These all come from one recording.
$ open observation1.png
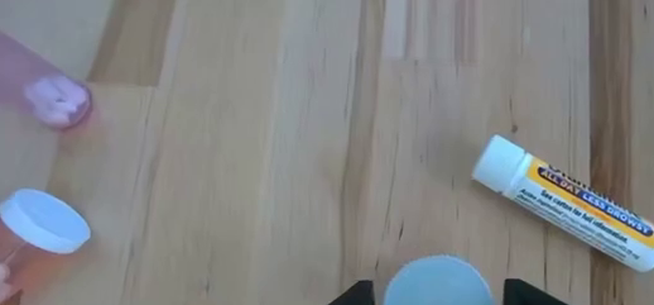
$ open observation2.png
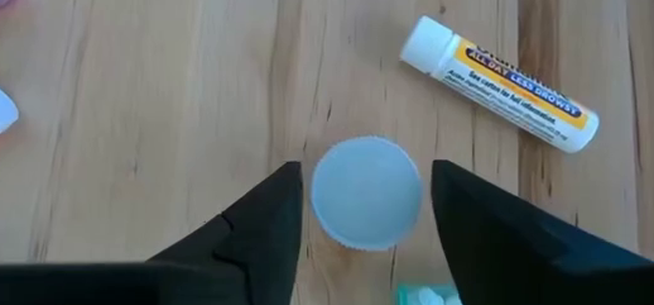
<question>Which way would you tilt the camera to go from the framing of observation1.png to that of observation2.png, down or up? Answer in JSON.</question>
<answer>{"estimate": "down"}</answer>
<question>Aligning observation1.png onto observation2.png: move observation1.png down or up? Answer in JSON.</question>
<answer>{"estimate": "up"}</answer>
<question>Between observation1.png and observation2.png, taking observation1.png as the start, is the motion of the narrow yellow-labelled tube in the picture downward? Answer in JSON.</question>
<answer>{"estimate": "no"}</answer>
